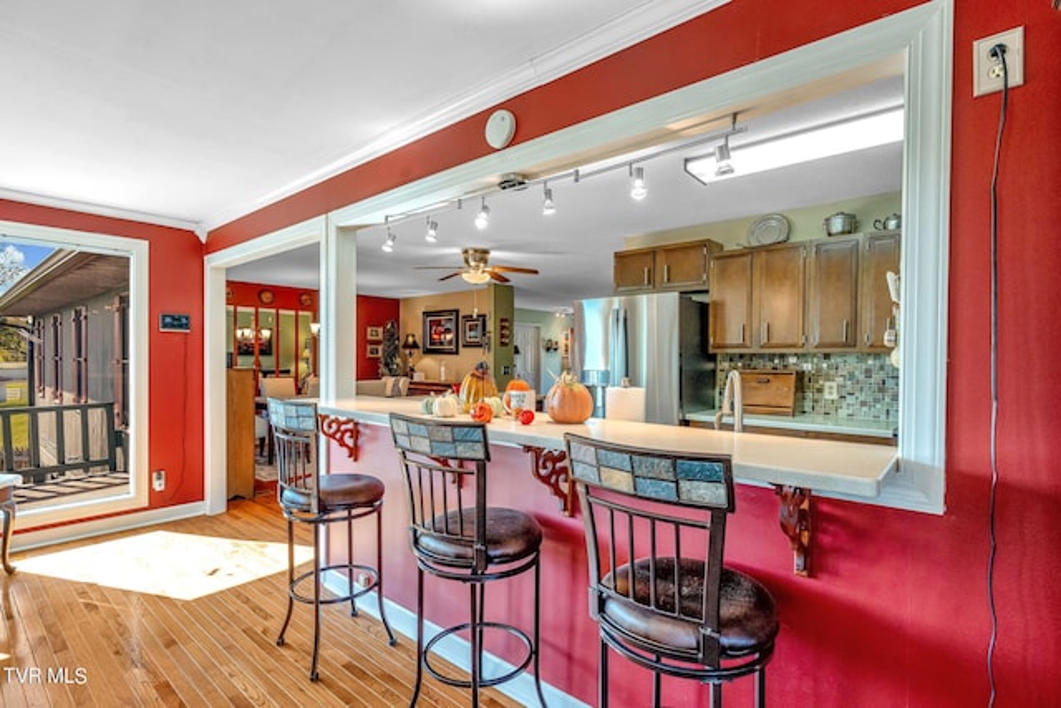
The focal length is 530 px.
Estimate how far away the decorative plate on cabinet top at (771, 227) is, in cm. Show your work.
Opposite edges: (748, 229), (791, 229)
True span ≈ 32.7 cm
Span in pixels = 791 − 748 = 43 px
Distance = focal length × true span / span in pixels = 530 × 32.7 / 43 = 403.0 cm
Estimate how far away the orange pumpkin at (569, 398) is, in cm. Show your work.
Opposite edges: (568, 373), (568, 424)
True span ≈ 19.2 cm
Span in pixels = 424 − 373 = 51 px
Distance = focal length × true span / span in pixels = 530 × 19.2 / 51 = 199.5 cm
